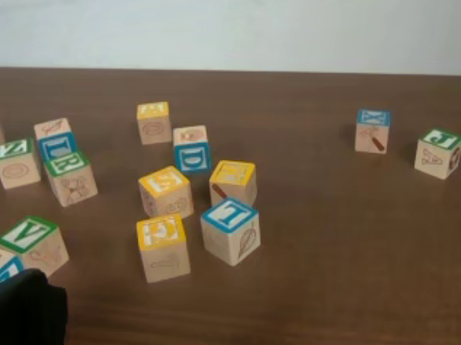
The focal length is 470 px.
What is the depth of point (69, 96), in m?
0.576
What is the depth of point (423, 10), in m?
0.577
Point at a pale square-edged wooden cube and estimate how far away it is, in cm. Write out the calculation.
Position in the image: (162, 236)
Opposite edges: (157, 217), (169, 277)
Apparent size = √((169 − 157)² + (277 − 217)²) = 61 px
Physical size ≈ 4.1 cm
Distance = focal length × physical size ÷ apparent size = 470 × 4.1 ÷ 61 = 31.6 cm
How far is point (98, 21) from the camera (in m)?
0.618
